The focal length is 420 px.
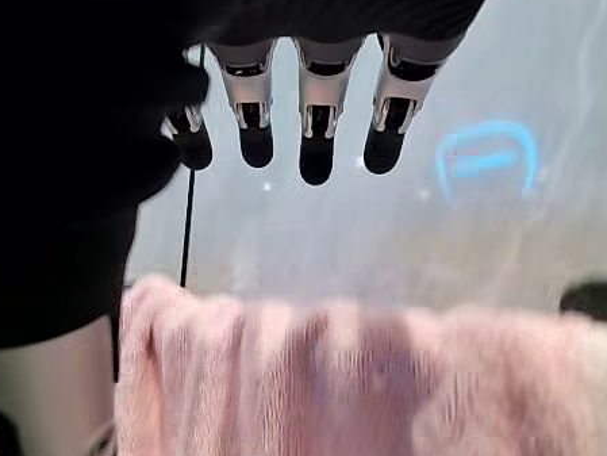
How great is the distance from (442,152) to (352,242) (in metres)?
0.09

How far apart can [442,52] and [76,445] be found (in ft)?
0.45

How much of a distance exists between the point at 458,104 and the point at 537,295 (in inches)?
5.54

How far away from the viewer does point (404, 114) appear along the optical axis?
169 millimetres

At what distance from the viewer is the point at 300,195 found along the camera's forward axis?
1.269 feet

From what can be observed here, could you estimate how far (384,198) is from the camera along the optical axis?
0.32 metres

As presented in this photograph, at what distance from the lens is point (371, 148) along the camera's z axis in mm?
191

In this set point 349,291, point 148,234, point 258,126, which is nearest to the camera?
point 258,126

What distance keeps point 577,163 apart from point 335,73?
0.16 metres

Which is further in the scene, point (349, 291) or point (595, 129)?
point (349, 291)

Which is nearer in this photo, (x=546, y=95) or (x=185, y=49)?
(x=185, y=49)

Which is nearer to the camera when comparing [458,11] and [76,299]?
[76,299]

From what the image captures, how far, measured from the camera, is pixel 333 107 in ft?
0.56

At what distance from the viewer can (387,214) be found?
0.32 meters

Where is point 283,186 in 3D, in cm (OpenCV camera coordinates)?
(-2.0, -3.9, 40.8)

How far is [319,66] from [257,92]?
2.5cm

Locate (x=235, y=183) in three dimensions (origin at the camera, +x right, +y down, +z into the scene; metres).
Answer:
(-0.074, -0.048, 0.466)

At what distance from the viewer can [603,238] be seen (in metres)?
0.22

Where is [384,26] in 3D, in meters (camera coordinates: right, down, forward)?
(0.018, -0.045, 0.101)

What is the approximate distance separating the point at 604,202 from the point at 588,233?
0.02m

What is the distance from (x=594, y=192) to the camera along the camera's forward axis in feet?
0.76

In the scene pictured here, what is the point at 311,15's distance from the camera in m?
0.09

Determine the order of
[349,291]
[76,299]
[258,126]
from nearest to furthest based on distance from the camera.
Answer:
[76,299], [258,126], [349,291]
